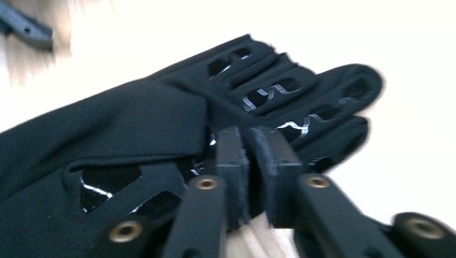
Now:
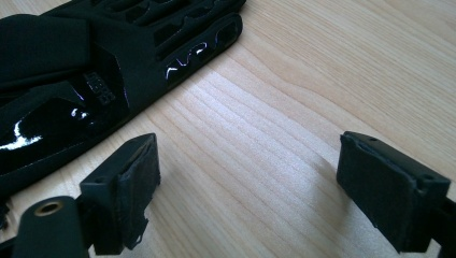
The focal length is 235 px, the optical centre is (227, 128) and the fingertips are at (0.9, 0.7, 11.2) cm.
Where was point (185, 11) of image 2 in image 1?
[307, 104]
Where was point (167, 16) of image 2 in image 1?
[285, 107]
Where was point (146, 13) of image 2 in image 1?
[268, 102]
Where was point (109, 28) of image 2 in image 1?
[226, 112]
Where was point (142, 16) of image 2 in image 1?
[262, 106]
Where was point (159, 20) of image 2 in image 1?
[277, 111]
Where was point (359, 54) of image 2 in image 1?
out of view
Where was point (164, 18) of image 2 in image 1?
[282, 109]
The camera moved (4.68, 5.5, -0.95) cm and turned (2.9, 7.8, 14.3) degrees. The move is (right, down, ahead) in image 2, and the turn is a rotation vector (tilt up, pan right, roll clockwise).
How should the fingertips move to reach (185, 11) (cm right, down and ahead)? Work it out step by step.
Same point in image 1: (307, 104)
Lens distortion: small
With the camera's turn undone = (307, 104) rotated by (-2.9, -7.8, -14.3) degrees = (266, 102)
Parallax in y = 102 - 11 = 91 px
Pixels from centre = 102 - 128 = -26 px
Depth = (focal length * move down - pixels from centre * move ahead) / parallax = (235 * 5.5 - (-26) * (-0.95)) / 91 = (1292.5 - 24.7) / 91 = 1267.8 / 91 = 13.9 cm
Right of the camera = (x - centre x) * depth / focal length = (185 - 227) * 13.9 / 235 = -2.5 cm
Down from the camera = (y - centre y) * depth / focal length = (11 - 128) * 13.9 / 235 = -6.9 cm
Offset = (right, down, depth) - fingertips = (-2.5, -6.9, 13.9) - (0.9, 0.7, 11.2) = (-3.4, -7.6, 2.7) cm
Between the fingers? no
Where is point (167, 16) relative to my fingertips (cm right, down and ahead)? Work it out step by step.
Same point in image 1: (285, 107)
Lens distortion: small
With the camera's turn undone = (285, 107) rotated by (-2.9, -7.8, -14.3) degrees = (247, 110)
Parallax in y = 110 - 16 = 94 px
Pixels from centre = 110 - 128 = -18 px
Depth = (focal length * move down - pixels from centre * move ahead) / parallax = (235 * 5.5 - (-18) * (-0.95)) / 94 = (1292.5 - 17.1) / 94 = 1275.4 / 94 = 13.6 cm
Right of the camera = (x - centre x) * depth / focal length = (167 - 227) * 13.6 / 235 = -3.5 cm
Down from the camera = (y - centre y) * depth / focal length = (16 - 128) * 13.6 / 235 = -6.5 cm
Offset = (right, down, depth) - fingertips = (-3.5, -6.5, 13.6) - (0.9, 0.7, 11.2) = (-4.4, -7.2, 2.4) cm
Between the fingers? no
